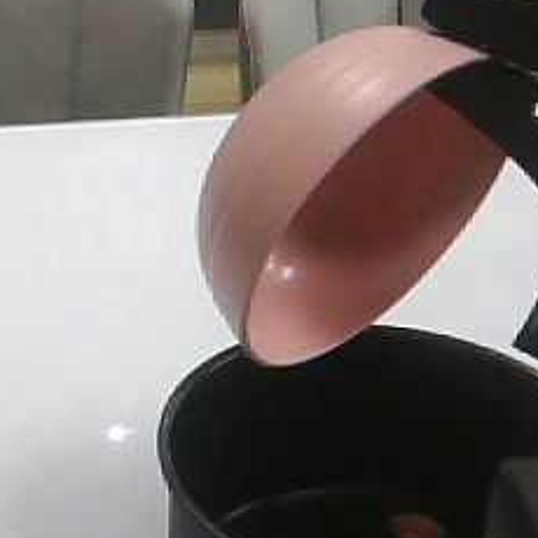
[request] From this vantage point, how far off is the pink bowl? Roughly is fine.
[reply] 44 cm
[request] The pink bowl width? Roughly is fine.
[reply] 11 cm
